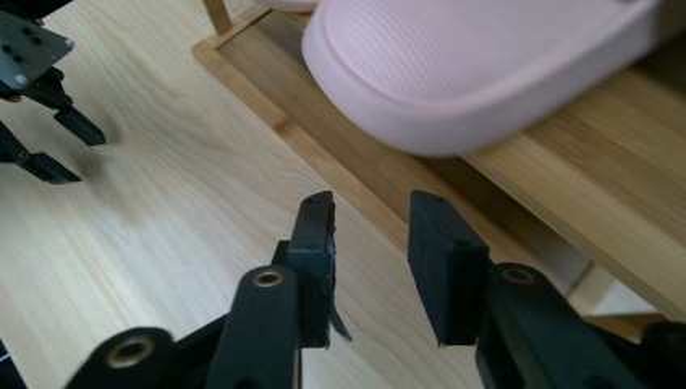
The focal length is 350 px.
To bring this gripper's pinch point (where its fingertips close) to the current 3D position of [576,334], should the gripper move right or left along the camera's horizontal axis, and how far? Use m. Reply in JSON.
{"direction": "right", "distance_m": 0.028}

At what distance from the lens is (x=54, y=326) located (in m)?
0.302

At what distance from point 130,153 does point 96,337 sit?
0.178 meters

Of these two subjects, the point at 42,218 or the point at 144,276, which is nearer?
the point at 144,276

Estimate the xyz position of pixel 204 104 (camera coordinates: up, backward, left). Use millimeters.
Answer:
(97, -381, 149)

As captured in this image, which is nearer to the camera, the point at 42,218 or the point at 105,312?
the point at 105,312

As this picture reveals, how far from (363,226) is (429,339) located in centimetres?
11.1

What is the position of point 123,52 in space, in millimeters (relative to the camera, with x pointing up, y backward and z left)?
(167, -412, 258)

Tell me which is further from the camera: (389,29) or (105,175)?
(105,175)

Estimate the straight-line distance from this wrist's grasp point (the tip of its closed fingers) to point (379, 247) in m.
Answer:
0.212

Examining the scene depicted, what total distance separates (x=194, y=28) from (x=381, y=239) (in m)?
0.336

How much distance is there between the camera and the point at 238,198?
34.0 cm

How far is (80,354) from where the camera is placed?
0.294 m

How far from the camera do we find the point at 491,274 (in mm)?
72

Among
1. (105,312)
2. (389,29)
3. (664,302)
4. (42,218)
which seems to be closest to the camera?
(664,302)

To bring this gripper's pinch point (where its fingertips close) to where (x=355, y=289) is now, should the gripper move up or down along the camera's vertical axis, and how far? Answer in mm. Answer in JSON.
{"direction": "down", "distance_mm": 76}

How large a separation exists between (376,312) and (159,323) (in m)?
0.186

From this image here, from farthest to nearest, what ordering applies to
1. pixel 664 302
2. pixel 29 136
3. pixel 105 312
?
pixel 29 136 → pixel 105 312 → pixel 664 302

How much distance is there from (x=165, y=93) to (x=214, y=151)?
0.324 ft

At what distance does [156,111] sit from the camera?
38.0 cm

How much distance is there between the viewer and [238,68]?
389 millimetres

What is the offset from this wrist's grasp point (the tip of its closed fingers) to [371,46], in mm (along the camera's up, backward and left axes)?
(72, -44, -4)

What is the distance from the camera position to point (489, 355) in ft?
0.230

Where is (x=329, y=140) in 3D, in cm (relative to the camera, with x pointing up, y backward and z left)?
(5.4, -35.5, 1.3)

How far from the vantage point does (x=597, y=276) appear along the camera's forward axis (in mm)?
298

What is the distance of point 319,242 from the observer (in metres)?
0.078

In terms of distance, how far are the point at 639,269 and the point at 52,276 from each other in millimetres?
421
